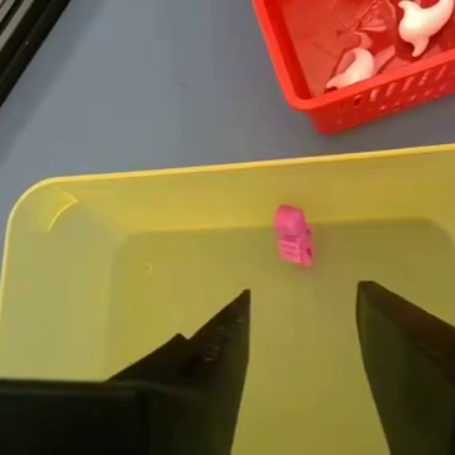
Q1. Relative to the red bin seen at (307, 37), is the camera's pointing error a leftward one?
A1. Yes.

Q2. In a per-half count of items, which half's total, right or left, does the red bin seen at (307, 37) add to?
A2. Right.

